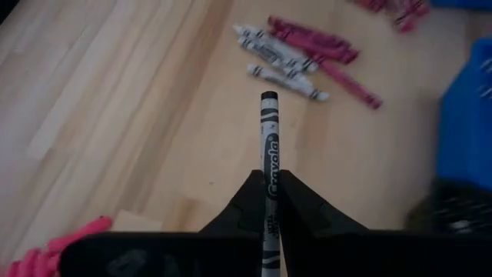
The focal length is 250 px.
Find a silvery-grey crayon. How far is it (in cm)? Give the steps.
Location: (257, 71)
Endpoints: (247, 67), (327, 99)
Apparent size = sqrt((327 - 247)^2 + (99 - 67)^2) = 86 px
Real size: about 8.3 cm
Distance from the camera = focal length * real size / apparent size = 250 * 8.3 / 86 = 24.1 cm
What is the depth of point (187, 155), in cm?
22.7
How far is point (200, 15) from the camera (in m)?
0.29
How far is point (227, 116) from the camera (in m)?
0.24
